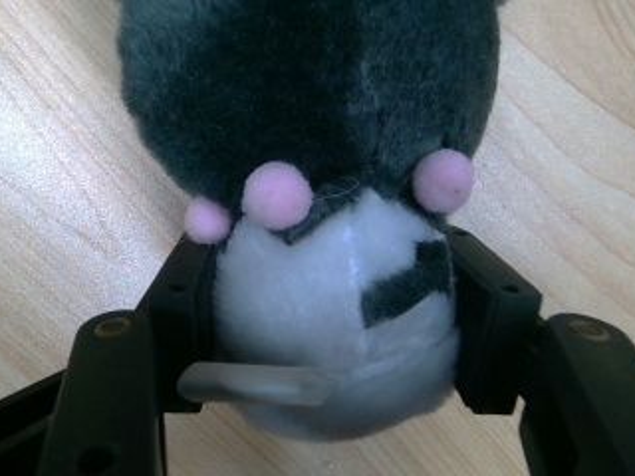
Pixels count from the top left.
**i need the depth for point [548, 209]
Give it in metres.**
About 0.125 metres.

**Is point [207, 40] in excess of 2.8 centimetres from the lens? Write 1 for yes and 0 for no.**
1

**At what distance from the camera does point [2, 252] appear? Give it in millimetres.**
105 millimetres or so.

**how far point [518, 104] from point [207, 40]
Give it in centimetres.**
Looks like 9.0 centimetres.

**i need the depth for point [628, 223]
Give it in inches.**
Point [628, 223] sits about 5.1 inches away.

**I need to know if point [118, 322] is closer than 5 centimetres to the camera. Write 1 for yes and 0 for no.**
0

